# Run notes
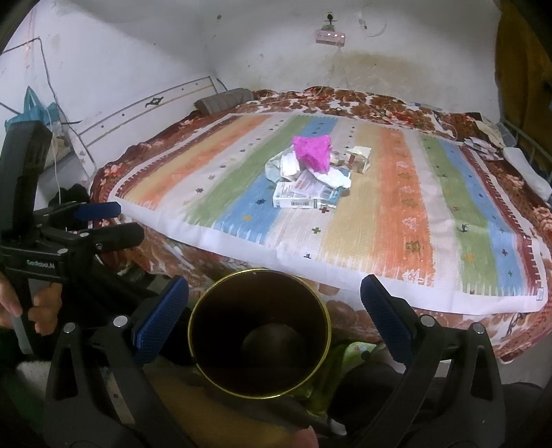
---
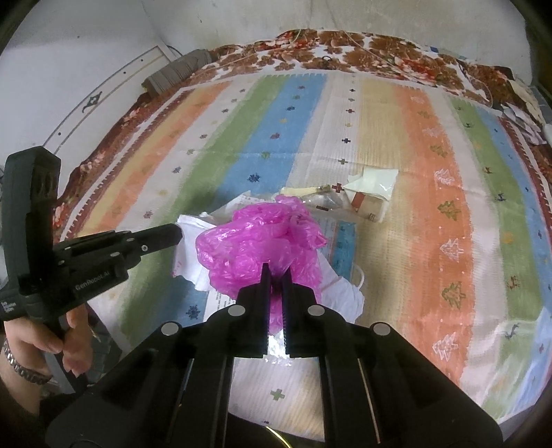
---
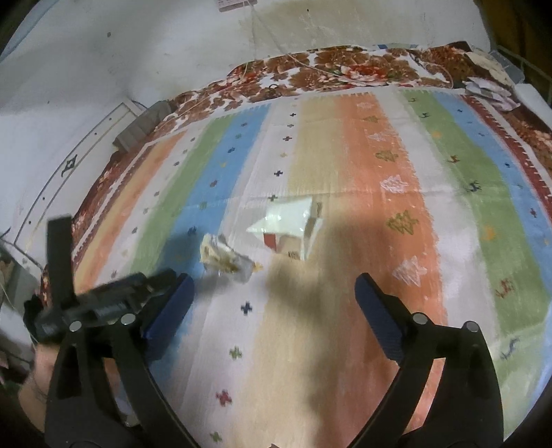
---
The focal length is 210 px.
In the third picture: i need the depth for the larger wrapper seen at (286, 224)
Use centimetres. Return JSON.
{"answer_cm": 22.5}
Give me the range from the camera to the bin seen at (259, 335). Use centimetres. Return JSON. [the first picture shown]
{"answer_cm": 54.0}
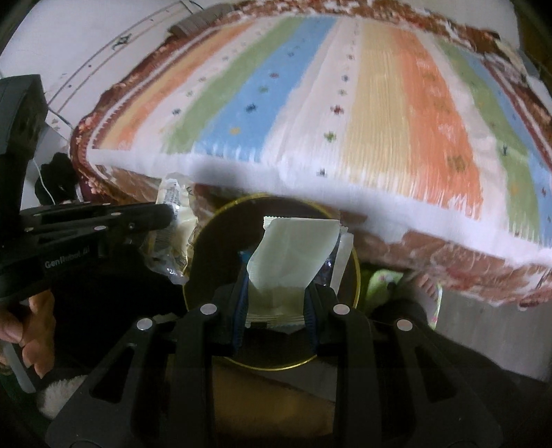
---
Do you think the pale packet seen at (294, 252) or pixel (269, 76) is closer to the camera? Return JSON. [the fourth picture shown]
{"answer": "pale packet seen at (294, 252)"}
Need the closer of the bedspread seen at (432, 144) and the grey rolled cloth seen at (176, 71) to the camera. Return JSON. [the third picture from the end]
{"answer": "bedspread"}
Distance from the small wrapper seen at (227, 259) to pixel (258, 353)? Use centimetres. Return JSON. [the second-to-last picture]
{"answer_cm": 12.2}
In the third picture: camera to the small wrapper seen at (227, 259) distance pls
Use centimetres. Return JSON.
{"answer_cm": 26.2}
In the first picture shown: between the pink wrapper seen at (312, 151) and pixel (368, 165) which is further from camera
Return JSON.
{"answer": "pixel (368, 165)"}
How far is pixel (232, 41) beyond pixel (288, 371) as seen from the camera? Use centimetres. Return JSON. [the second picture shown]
{"answer_cm": 61.3}
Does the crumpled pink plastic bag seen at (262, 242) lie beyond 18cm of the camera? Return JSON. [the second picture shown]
{"answer": false}
